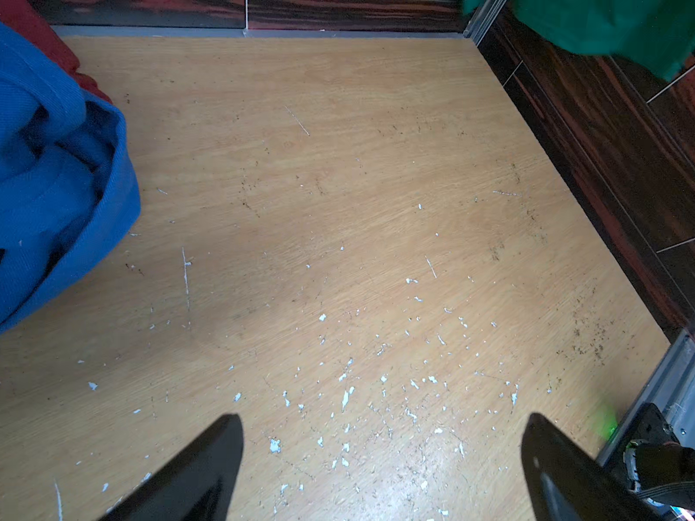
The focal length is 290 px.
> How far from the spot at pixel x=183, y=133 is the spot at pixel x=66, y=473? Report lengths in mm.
about 306mm
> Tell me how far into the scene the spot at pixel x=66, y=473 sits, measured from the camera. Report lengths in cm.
about 23.0cm
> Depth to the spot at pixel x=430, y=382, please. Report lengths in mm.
about 332mm
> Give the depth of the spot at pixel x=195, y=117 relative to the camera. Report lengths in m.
about 0.364m
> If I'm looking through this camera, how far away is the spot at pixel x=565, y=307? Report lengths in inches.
about 17.4in
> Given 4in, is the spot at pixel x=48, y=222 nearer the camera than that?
no
